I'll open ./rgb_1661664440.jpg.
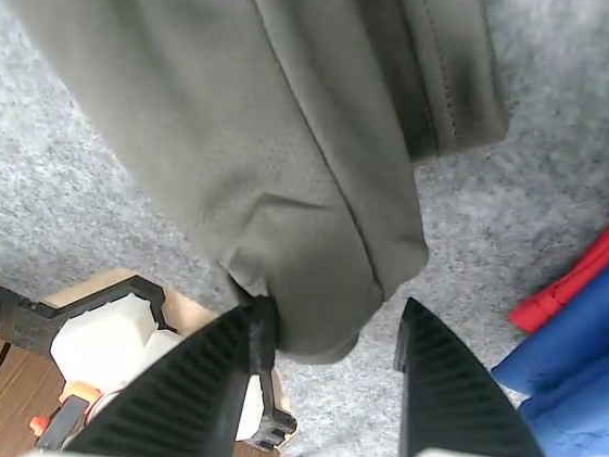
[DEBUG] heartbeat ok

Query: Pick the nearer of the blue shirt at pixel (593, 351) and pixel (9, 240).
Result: the blue shirt at pixel (593, 351)
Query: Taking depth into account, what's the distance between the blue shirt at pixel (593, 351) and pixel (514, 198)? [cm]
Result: 5.5 cm
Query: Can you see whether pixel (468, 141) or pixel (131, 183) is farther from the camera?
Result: pixel (131, 183)
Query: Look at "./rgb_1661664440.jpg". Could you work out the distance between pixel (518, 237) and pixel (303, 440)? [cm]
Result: 17.6 cm
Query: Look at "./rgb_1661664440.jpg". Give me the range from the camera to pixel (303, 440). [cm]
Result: 27.9 cm
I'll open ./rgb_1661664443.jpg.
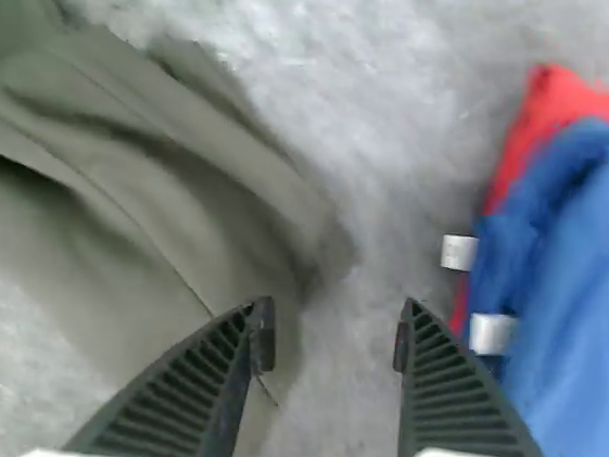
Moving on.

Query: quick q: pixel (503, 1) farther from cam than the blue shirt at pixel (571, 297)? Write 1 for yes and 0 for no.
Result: 1
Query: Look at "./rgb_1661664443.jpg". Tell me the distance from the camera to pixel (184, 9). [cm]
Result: 19.6 cm
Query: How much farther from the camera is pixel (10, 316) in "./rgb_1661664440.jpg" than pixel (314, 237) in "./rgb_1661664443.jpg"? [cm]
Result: 3.9 cm
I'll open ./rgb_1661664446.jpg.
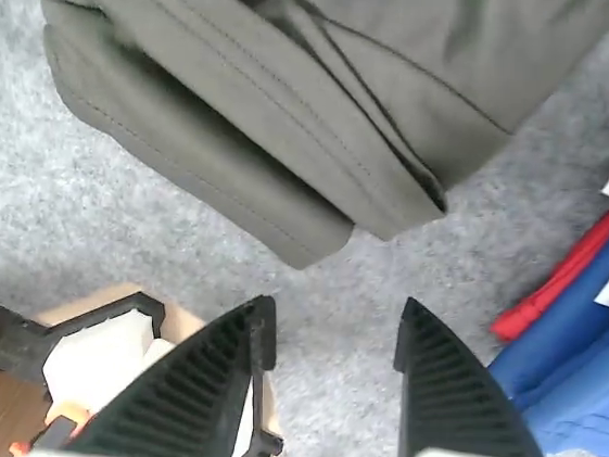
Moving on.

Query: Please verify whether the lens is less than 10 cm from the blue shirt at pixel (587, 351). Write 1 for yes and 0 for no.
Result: 0
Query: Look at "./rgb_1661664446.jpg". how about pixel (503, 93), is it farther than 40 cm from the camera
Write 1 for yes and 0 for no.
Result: 0
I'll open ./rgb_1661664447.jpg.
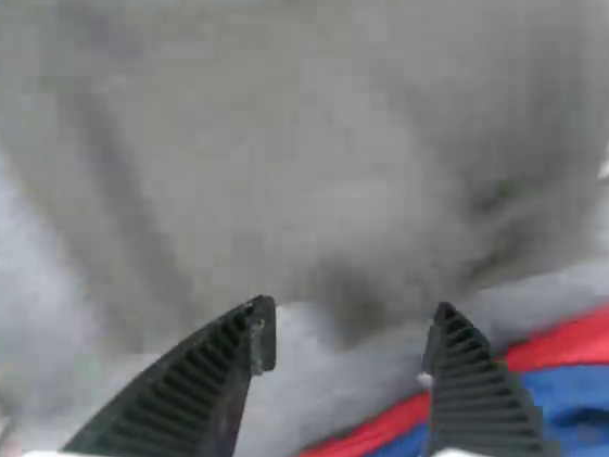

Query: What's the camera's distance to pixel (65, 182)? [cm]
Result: 15.6 cm
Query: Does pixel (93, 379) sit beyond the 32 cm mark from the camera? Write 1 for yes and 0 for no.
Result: 0
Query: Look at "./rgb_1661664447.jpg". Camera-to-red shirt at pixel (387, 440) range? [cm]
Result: 18.6 cm
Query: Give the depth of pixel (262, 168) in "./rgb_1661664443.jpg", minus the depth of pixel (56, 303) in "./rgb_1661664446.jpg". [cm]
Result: -3.2 cm
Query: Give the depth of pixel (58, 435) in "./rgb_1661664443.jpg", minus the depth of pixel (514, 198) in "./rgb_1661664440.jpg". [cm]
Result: 4.2 cm
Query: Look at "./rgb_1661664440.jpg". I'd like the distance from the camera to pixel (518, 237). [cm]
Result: 17.2 cm
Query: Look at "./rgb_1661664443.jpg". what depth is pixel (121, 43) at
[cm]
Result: 19.4 cm
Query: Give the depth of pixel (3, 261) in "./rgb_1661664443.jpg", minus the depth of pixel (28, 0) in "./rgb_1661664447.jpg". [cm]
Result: 5.8 cm
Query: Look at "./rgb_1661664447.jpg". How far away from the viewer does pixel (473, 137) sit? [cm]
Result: 17.1 cm
